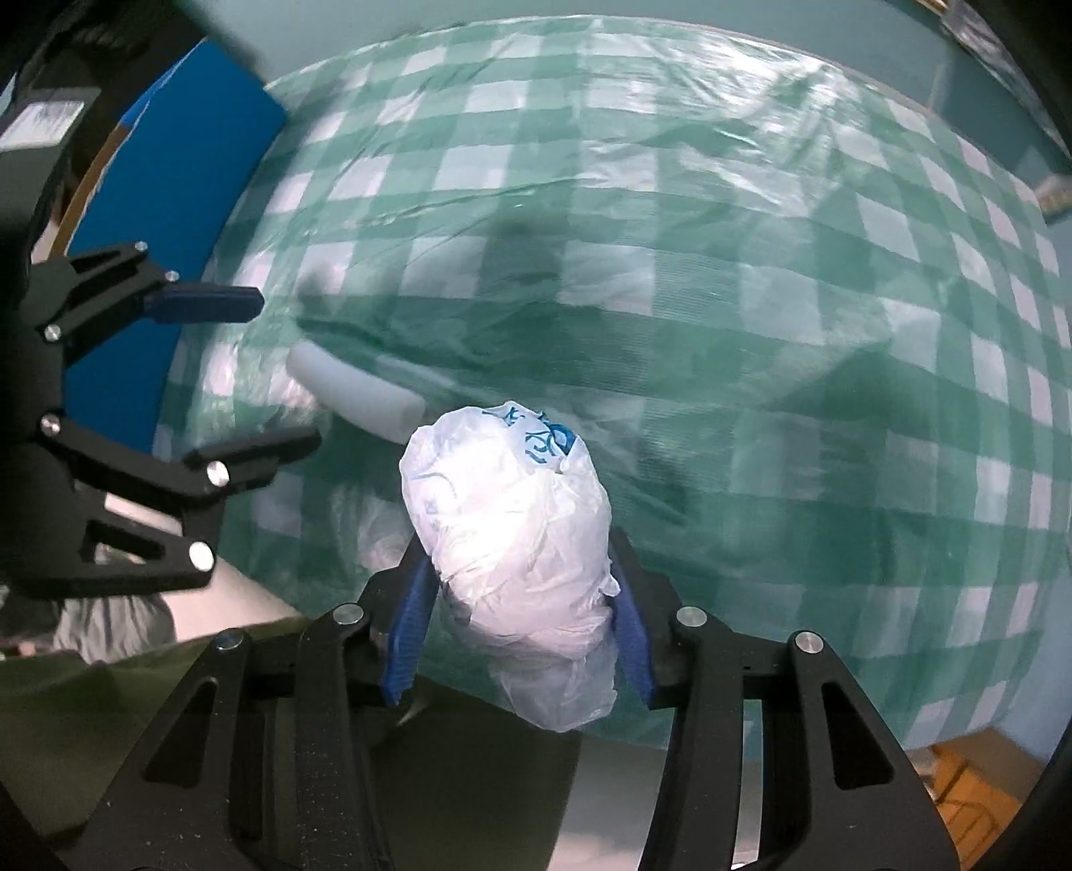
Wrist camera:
estimated width of the crumpled white bag	41 millimetres.
depth of the crumpled white bag	84 millimetres.
